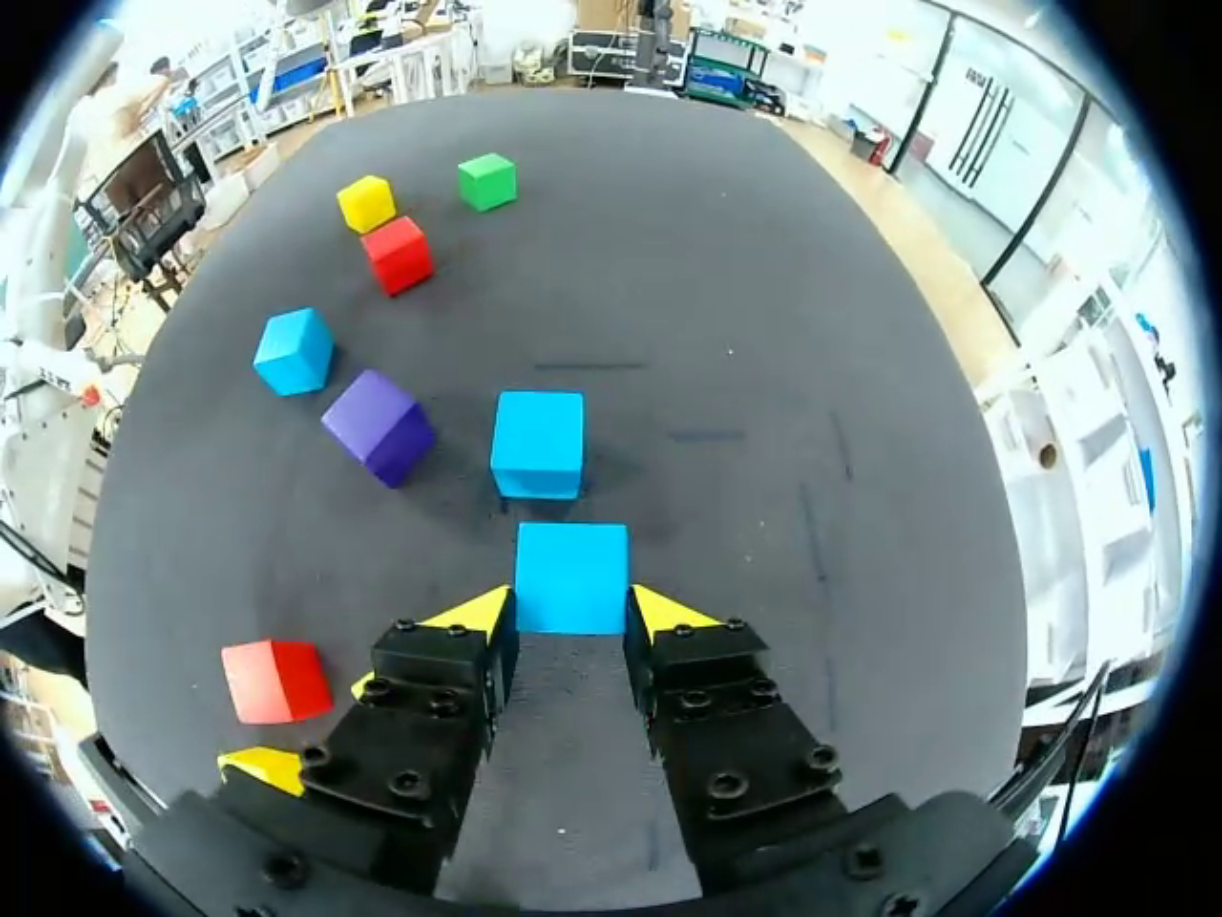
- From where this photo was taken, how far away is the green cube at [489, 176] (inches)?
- ~8.5 in
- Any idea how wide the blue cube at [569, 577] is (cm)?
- ~2.9 cm
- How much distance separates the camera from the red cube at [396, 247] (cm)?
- ~17.7 cm
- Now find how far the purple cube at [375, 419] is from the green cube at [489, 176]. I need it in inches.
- ~7.4 in
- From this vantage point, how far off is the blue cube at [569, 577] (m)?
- ~0.100 m
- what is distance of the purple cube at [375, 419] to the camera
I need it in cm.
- ~13.3 cm
